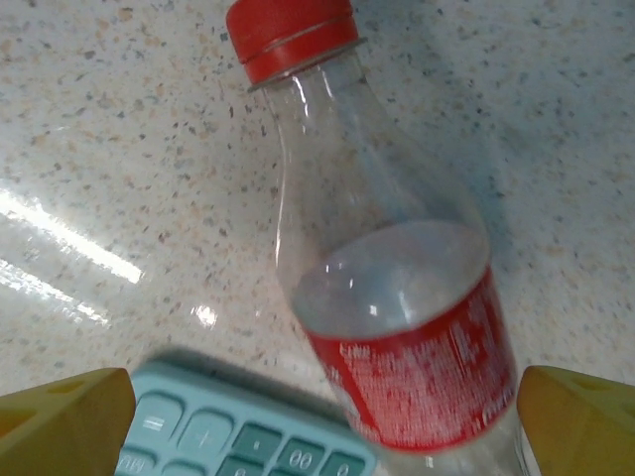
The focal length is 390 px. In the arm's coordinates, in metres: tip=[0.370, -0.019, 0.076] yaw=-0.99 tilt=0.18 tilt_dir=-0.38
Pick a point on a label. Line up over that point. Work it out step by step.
Label: at (427, 387)
Going straight down, the gripper lands at: (316, 347)
Gap right in the picture ~ 0.027 m
Gap up in the picture ~ -0.007 m
Picture right, in the arm's axes = (cos(yaw), sin(yaw)) = (cos(-0.99), sin(-0.99)) = (0.549, -0.836)
Picture up, in the arm's axes = (-sin(yaw), cos(yaw)) = (0.836, 0.549)
Move = gap right * picture right + gap up * picture up = 0.027 * (0.549, -0.836) + (-0.007) * (0.836, 0.549) = (0.009, -0.026) m
Goal = tip + move = (0.370, -0.019) + (0.009, -0.026) = (0.379, -0.045) m
Length of the move = sqrt(0.009**2 + (-0.026)**2) = 0.028 m
Lined up already (within 0.02 m)? 0.028 >= 0.02, so no
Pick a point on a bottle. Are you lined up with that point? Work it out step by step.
Bottle: at (355, 277)
Going straight down, the gripper lands at: (316, 347)
Gap right in the picture ~ 0.011 m
Gap up in the picture ~ 0.020 m
Picture right, in the arm's axes = (cos(yaw), sin(yaw)) = (cos(-0.99), sin(-0.99)) = (0.549, -0.836)
Picture up, in the arm's axes = (-sin(yaw), cos(yaw)) = (0.836, 0.549)
Move = gap right * picture right + gap up * picture up = 0.011 * (0.549, -0.836) + 0.020 * (0.836, 0.549) = (0.023, 0.002) m
Goal = tip + move = (0.370, -0.019) + (0.023, 0.002) = (0.393, -0.017) m
Length of the move = sqrt(0.023**2 + 0.002**2) = 0.023 m
Lined up (within 0.02 m)? 0.023 >= 0.02, so no
